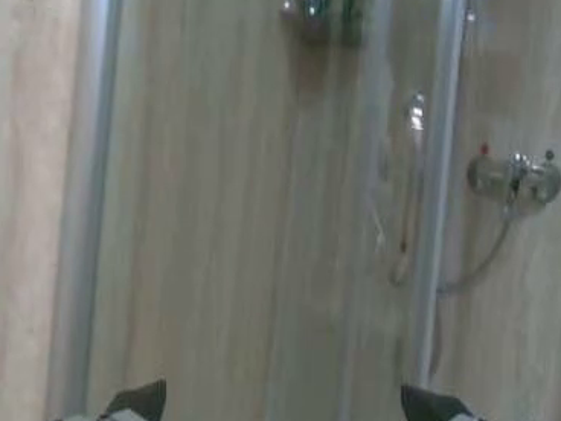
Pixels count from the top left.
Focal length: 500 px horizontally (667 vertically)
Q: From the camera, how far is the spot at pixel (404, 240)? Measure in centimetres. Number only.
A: 52.1
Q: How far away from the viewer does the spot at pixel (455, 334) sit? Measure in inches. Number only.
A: 48.9
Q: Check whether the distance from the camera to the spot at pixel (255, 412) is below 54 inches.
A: Yes
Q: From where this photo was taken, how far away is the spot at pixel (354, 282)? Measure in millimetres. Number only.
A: 531
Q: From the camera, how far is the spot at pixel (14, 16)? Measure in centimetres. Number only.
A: 53.8
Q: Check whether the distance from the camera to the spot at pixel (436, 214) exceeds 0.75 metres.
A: No
